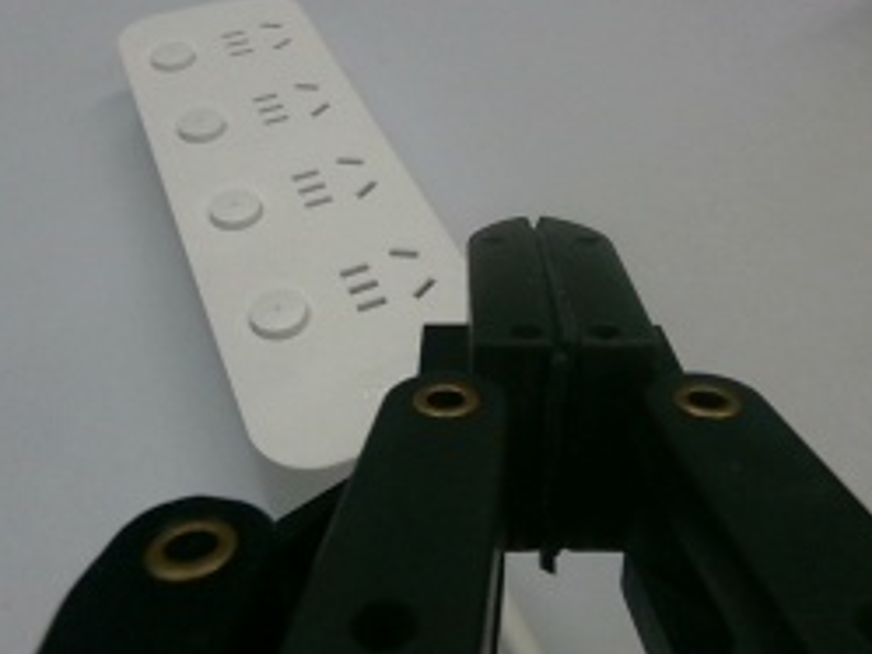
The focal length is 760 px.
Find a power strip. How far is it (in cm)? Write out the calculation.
Pixel: (327, 264)
Opposite edges: (192, 258), (410, 183)
Size in the image = sqrt((410 - 192)**2 + (258 - 183)**2) = 231 px
Physical size ~ 6.6 cm
Depth = focal length * physical size / size in the image = 760 * 6.6 / 231 = 21.7 cm
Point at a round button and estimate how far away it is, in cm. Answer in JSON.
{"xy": [281, 309], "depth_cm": 19.3}
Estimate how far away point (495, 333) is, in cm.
8.5
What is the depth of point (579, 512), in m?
0.088
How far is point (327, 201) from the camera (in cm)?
22.2
